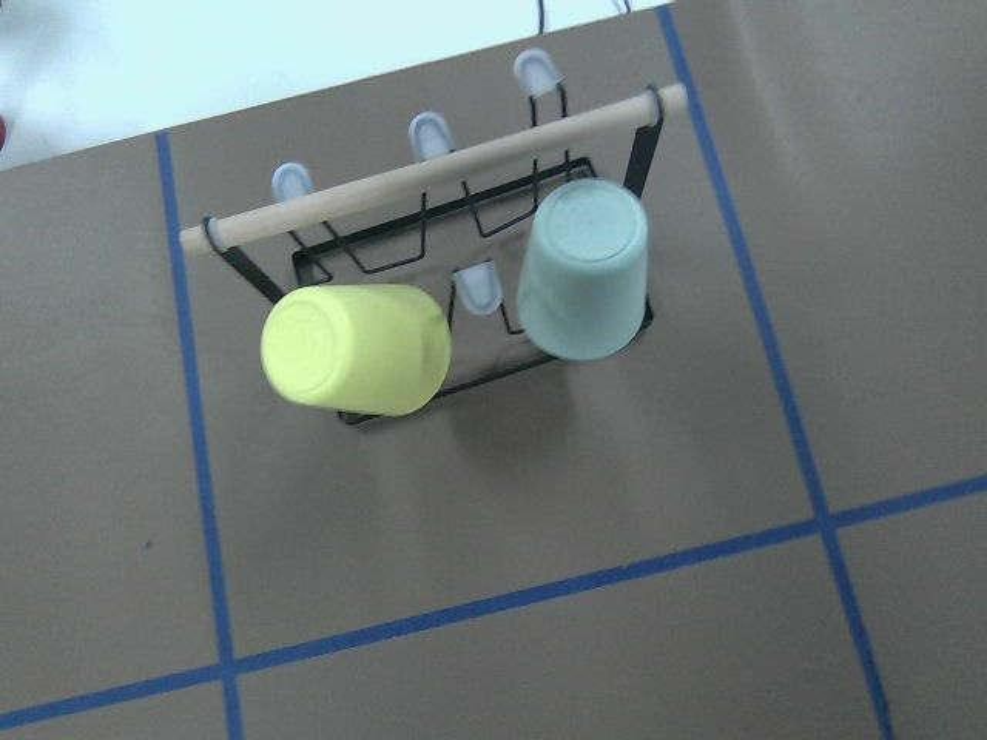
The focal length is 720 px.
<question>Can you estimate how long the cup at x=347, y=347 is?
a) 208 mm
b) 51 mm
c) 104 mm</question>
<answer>c</answer>
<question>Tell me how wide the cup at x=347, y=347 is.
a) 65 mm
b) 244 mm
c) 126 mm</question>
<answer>a</answer>
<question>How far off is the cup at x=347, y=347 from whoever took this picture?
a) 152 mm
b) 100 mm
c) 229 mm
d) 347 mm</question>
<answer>d</answer>
